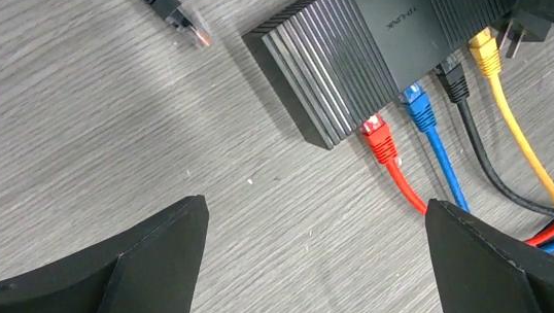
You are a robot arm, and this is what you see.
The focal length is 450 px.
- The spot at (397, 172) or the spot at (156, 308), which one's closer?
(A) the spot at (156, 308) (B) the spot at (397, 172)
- (A) the spot at (156, 308)
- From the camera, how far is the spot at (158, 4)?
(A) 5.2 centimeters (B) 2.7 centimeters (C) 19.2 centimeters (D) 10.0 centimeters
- (C) 19.2 centimeters
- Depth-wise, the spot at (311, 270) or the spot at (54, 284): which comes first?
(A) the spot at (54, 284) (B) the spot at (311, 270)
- (A) the spot at (54, 284)
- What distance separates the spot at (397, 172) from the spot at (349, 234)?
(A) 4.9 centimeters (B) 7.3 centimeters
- (A) 4.9 centimeters
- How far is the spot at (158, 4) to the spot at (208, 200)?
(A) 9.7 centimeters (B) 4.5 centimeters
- (A) 9.7 centimeters
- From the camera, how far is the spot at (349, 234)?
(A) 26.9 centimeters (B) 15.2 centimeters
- (A) 26.9 centimeters
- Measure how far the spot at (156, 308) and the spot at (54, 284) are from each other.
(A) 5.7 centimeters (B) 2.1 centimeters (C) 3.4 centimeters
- (C) 3.4 centimeters
